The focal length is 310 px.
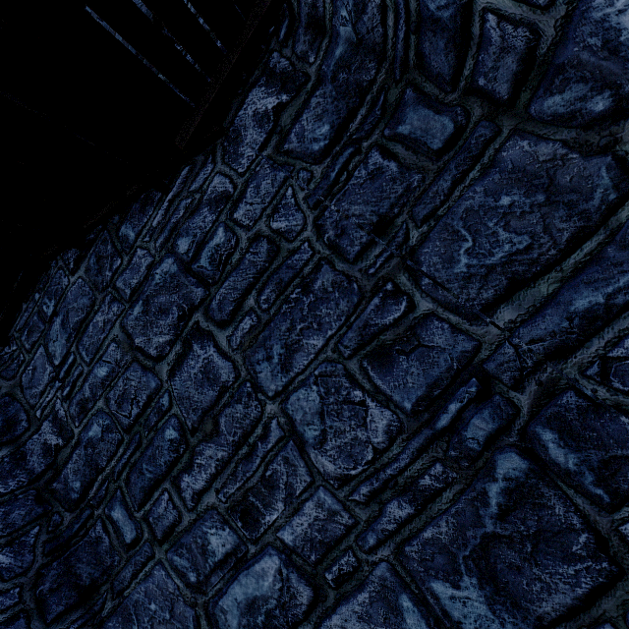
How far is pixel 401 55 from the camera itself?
2.31 metres

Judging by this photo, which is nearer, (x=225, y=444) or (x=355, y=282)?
(x=355, y=282)

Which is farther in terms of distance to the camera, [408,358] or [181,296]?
[181,296]

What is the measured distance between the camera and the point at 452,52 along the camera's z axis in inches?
80.4

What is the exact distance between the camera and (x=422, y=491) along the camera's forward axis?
2154 mm

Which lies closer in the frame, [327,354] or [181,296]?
[327,354]

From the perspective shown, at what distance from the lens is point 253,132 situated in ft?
10.00

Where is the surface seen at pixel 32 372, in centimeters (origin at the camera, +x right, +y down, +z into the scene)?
(-379, 79, 424)

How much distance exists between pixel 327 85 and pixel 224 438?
3.27 metres

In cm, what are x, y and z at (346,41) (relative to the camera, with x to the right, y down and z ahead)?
(26, -224, 258)

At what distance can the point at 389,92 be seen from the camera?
8.07 ft

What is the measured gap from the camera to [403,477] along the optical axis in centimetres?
221

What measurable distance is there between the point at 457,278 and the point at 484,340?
45cm

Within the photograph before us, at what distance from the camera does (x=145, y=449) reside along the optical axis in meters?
3.26

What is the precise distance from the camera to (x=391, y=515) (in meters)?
2.22

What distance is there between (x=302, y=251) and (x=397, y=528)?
7.25 ft

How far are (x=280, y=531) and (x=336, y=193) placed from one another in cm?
281

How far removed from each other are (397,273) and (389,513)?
5.65 ft

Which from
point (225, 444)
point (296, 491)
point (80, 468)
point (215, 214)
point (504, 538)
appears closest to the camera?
point (504, 538)

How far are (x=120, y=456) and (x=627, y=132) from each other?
4.84 metres

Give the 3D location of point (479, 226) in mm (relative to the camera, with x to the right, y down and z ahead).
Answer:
(1129, -603, 2156)

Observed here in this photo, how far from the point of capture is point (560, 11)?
1.46m

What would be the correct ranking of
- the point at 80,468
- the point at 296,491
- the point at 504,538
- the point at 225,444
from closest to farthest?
the point at 504,538, the point at 296,491, the point at 225,444, the point at 80,468
